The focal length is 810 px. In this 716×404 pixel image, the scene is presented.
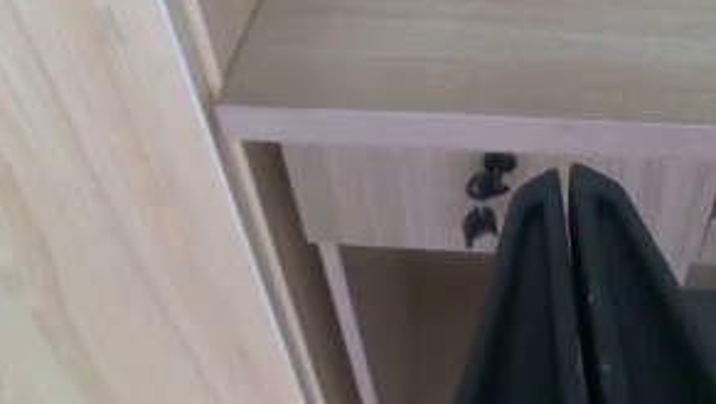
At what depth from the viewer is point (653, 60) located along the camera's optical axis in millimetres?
459

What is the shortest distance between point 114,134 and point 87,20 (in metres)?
0.076

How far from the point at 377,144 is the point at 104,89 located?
15.1 cm

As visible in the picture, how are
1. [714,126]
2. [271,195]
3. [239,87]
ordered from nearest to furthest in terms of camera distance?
[714,126]
[239,87]
[271,195]

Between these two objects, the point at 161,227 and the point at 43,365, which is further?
the point at 43,365

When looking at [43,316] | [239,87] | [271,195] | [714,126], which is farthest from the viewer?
[43,316]

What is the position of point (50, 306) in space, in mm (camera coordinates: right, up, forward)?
(-220, -78, 638)

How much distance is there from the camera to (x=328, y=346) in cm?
68.8

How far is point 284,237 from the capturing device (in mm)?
581

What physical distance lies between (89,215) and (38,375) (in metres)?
0.225

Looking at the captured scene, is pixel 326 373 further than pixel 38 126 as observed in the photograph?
Yes

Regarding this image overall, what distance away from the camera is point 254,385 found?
0.677m

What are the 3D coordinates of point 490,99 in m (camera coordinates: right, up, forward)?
(0.074, 0.056, 0.452)

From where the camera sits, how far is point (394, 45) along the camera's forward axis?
490 mm

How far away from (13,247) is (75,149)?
0.119 m

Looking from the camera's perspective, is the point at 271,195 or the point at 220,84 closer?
the point at 220,84

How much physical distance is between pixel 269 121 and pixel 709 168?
252mm

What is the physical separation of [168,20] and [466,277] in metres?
0.583

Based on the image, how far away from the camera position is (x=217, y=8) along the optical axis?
0.472 m

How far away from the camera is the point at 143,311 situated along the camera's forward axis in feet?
2.051

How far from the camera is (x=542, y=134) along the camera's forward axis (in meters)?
0.442

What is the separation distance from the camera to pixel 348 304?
62.3cm

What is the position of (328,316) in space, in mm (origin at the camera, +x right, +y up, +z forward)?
(-22, -95, 679)
